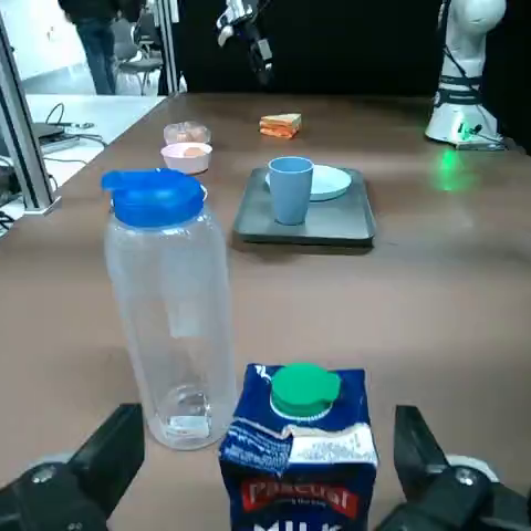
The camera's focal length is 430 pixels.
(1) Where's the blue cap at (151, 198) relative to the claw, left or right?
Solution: left
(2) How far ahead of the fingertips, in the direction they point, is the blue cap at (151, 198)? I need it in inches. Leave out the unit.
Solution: 5.4
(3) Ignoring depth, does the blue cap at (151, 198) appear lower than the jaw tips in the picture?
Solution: no
